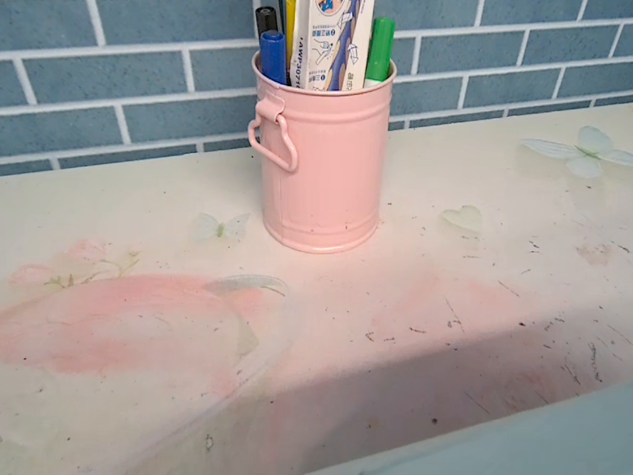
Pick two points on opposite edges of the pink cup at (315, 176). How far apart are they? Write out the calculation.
Actual size: about 11.5 cm
Edge pixels: (309, 251), (322, 91)
Apparent size = sqrt((322 - 309)^2 + (251 - 91)^2) = 161 px
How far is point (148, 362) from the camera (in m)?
0.285
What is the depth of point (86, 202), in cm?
39.7
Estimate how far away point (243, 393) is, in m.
0.272
